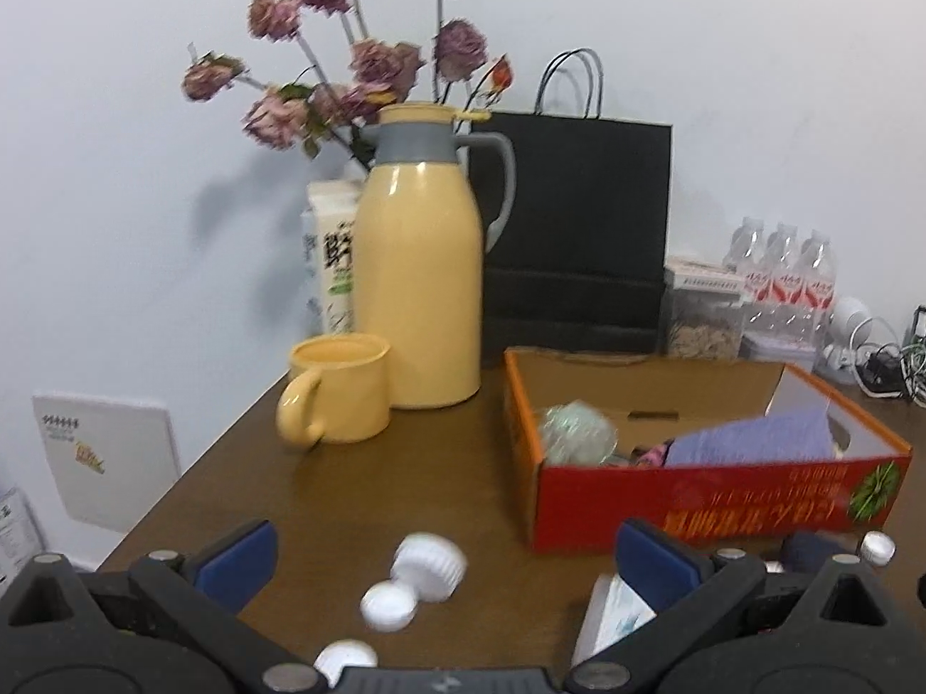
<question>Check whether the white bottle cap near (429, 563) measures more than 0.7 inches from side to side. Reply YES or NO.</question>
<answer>YES</answer>
